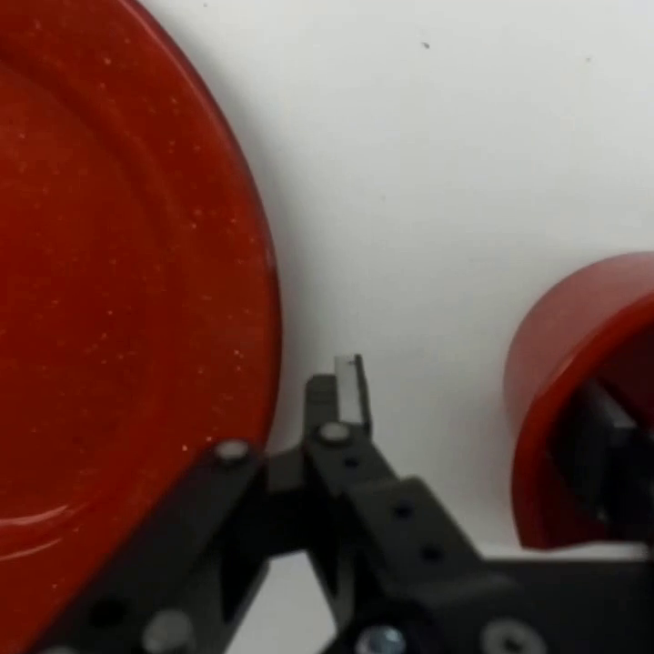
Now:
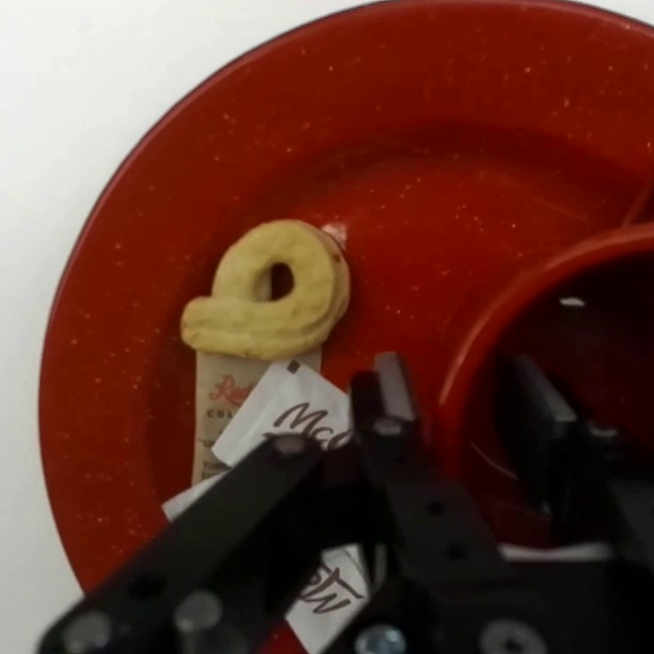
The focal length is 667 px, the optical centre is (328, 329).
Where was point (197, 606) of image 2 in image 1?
on the gripper
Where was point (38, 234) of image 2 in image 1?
out of view
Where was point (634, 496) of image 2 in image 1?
on the gripper
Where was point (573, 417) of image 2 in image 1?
on the gripper
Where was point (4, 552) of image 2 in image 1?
out of view
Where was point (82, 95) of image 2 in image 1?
out of view
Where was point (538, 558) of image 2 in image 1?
on the gripper
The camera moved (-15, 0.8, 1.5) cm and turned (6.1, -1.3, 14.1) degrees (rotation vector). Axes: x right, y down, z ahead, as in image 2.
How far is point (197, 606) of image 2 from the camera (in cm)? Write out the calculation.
In image 1: it moves with the camera, so can't triangulate
Depth by eye ≈ 8.7 cm
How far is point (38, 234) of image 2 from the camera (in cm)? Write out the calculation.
In image 1: out of view, so can't triangulate
Depth by eye ≈ 23.0 cm
